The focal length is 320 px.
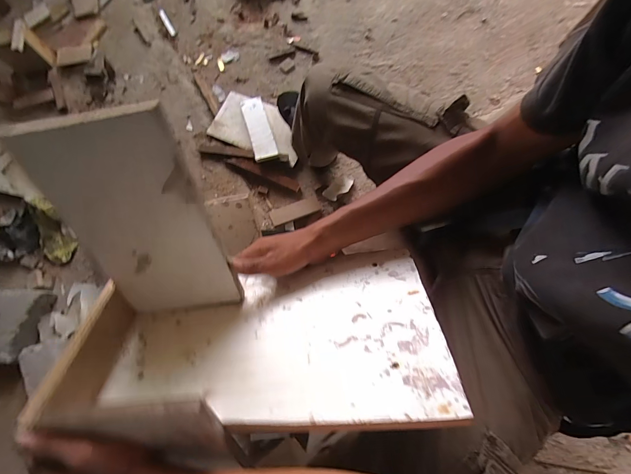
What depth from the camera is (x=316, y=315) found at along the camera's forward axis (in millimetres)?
380

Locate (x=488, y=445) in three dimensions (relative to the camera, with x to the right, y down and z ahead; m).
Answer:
(0.194, 0.236, 0.366)

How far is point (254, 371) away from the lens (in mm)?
329

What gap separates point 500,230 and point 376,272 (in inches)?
6.22

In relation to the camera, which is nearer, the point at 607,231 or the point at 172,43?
the point at 607,231

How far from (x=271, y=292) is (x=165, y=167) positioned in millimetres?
204

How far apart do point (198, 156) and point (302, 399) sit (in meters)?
0.941

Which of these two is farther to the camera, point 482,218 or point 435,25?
point 435,25

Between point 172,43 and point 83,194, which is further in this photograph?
point 172,43

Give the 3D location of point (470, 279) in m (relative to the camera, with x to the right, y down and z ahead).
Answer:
(0.204, 0.058, 0.434)

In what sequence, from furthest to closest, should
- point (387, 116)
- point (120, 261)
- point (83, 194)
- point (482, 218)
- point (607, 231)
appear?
point (387, 116) > point (482, 218) > point (120, 261) > point (83, 194) > point (607, 231)

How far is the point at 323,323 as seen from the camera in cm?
37.0

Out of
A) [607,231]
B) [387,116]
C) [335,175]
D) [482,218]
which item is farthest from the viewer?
[335,175]

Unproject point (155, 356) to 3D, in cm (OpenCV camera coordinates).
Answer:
(-19.2, 14.3, 36.7)

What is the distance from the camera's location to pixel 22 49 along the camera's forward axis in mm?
1029

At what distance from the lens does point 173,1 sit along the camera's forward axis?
1.276 meters

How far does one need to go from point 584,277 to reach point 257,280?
34.1 centimetres

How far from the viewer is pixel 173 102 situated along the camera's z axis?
1136mm

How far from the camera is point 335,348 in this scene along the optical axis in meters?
0.342

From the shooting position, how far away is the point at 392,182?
1.373ft

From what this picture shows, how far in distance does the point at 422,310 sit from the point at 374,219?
0.126 metres

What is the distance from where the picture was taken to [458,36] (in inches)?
48.23

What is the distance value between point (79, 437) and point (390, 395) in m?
0.279
